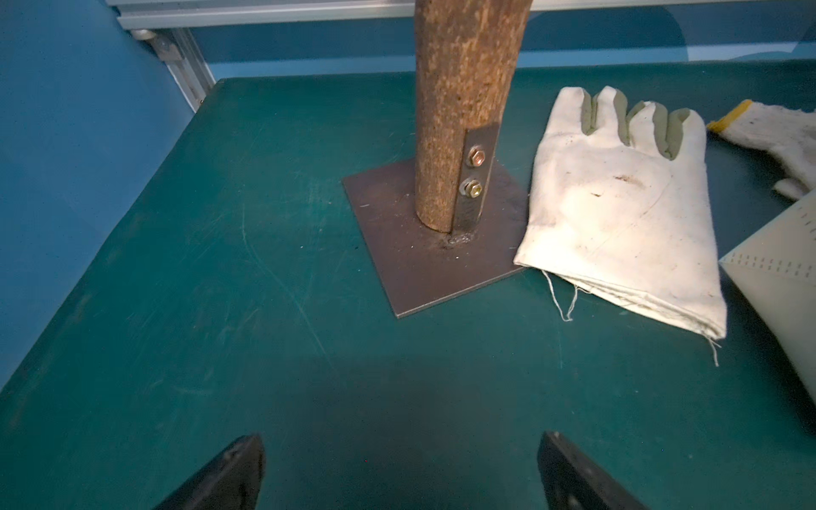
With respect to the fingers, the tree trunk at (464, 110) is located on the right.
In the wrist view, the vertical jog that puts the tool tip in line with the tree trunk at (464, 110) is 93 millimeters up.
Only counting the approach direction, the tree trunk at (464, 110) is forward of the fingertip plane by 101 millimeters.
